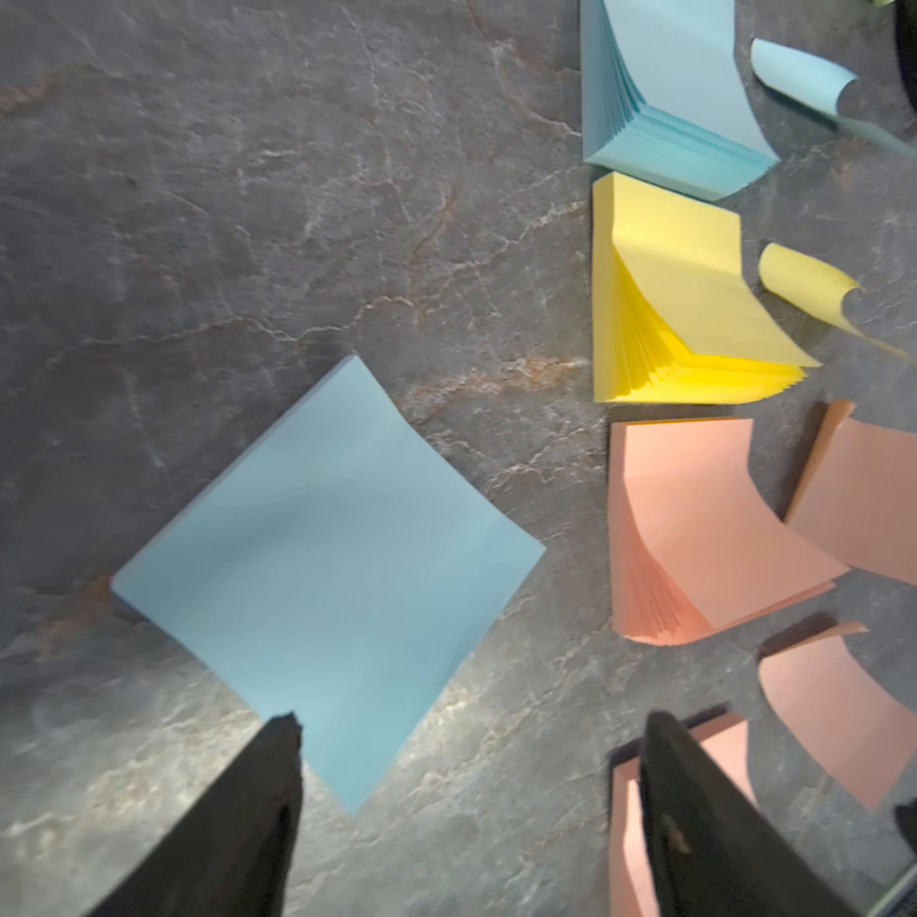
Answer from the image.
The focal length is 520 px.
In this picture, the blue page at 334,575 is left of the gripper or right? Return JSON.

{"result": "left"}

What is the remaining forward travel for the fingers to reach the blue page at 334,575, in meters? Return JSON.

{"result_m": 0.042}

